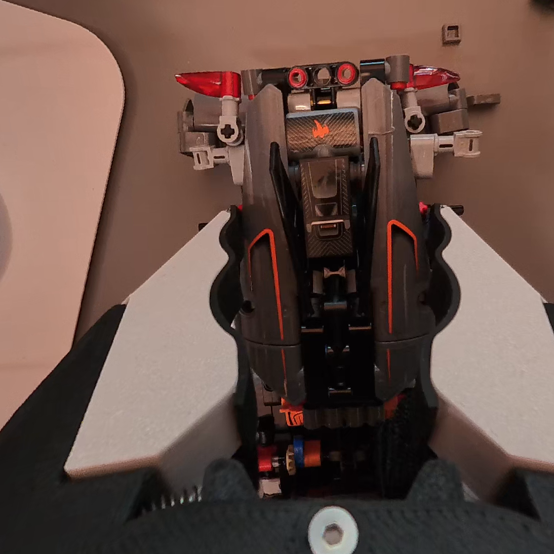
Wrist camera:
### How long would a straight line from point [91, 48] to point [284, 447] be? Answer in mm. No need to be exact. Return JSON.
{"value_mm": 193}

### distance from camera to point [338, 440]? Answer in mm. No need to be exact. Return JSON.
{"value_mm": 161}

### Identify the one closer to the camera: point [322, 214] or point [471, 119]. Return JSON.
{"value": "point [322, 214]"}

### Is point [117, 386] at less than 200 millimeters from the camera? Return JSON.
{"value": true}

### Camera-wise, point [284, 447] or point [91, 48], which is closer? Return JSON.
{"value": "point [284, 447]"}

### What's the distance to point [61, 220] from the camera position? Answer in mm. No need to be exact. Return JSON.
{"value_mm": 214}

